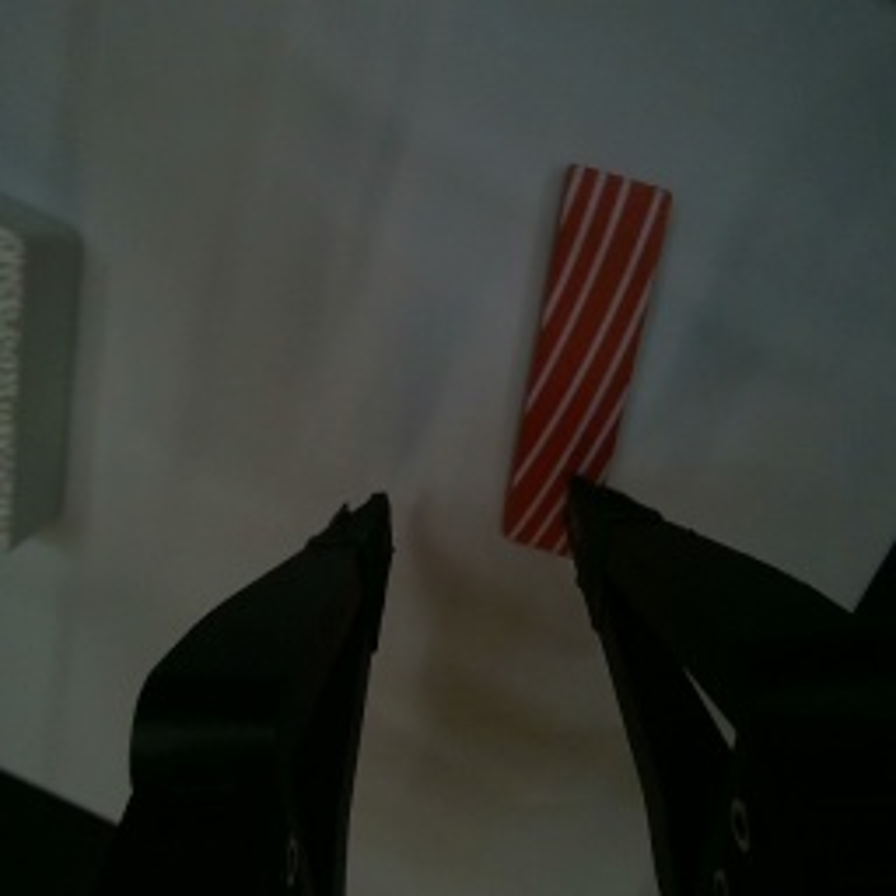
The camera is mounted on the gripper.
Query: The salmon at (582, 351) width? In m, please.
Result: 0.025 meters.
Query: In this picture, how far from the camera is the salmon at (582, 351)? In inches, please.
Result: 5.7 inches.
